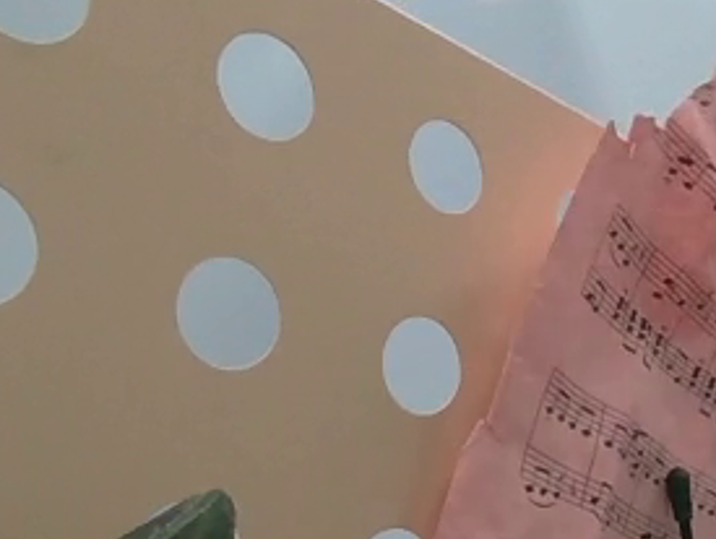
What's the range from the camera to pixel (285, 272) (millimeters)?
The depth is 191 millimeters.

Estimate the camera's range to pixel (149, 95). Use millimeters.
It's about 178 millimeters away.

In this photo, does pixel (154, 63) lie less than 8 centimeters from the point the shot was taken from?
Nope

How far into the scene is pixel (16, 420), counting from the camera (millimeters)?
Roughly 157 millimeters from the viewpoint.

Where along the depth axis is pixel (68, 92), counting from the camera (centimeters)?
Depth: 16.9 centimeters.

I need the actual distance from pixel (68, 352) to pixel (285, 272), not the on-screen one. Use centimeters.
Straight line: 4.3 centimeters.

